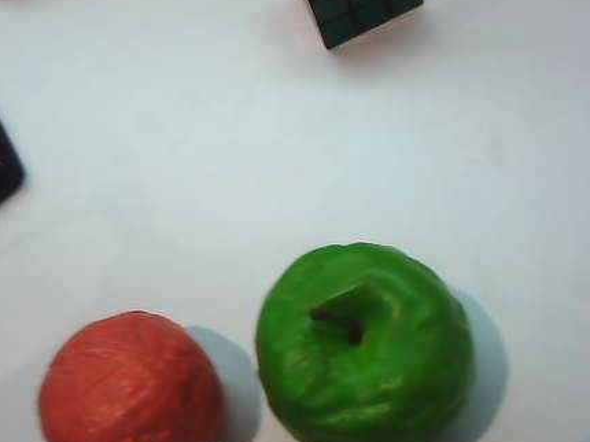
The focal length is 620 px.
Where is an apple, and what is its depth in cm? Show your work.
Location: (365, 345)
Edge pixels: (279, 280), (445, 426)
Span in pixels = √((445 - 279)² + (426 - 280)²) = 221 px
Physical span ≈ 7.4 cm
Distance = focal length · physical span / span in pixels = 620 · 7.4 / 221 = 20.8 cm
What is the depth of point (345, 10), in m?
0.328
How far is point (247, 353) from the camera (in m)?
0.292
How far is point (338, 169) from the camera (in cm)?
31.5
